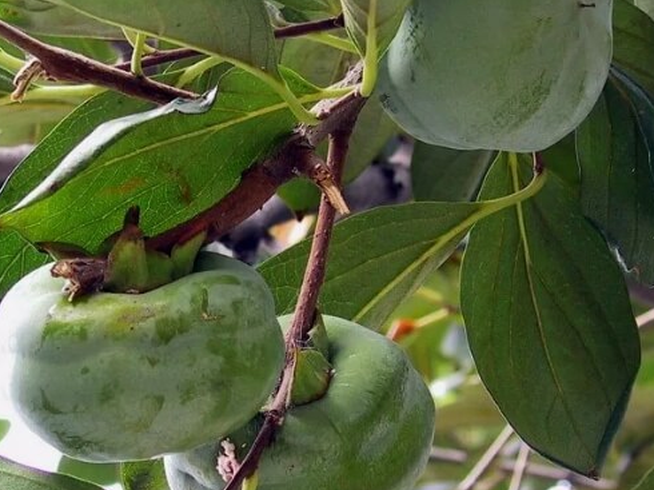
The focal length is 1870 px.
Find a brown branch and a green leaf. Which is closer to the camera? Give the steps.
Brown branch: pixel (292, 335), depth: about 40.5 cm
Green leaf: pixel (550, 321), depth: about 49.4 cm
Compare the depths: 40.5 < 49.4
Answer: brown branch
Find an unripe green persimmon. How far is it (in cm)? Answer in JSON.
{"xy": [143, 359], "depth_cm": 35.8}
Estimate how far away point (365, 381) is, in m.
0.403
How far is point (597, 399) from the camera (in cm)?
48.2
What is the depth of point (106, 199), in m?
0.395
